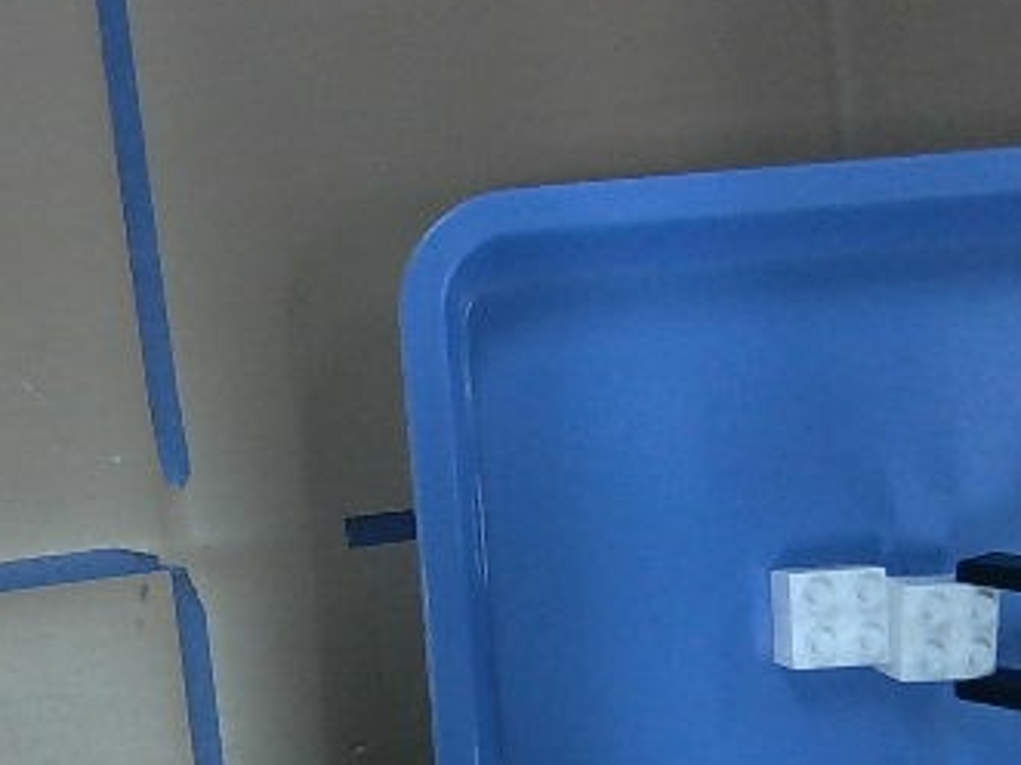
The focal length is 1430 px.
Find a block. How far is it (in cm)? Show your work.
Pixel: (831, 612)
Opposite edges: (772, 616), (886, 616)
Apparent size = 886 - 772 = 114 px
Physical size ~ 3.6 cm
Depth = focal length * physical size / apparent size = 1430 * 3.6 / 114 = 45.2 cm
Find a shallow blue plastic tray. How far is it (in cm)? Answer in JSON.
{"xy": [701, 380], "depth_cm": 48.3}
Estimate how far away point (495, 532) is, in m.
0.485
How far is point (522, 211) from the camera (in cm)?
45.0
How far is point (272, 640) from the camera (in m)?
0.488
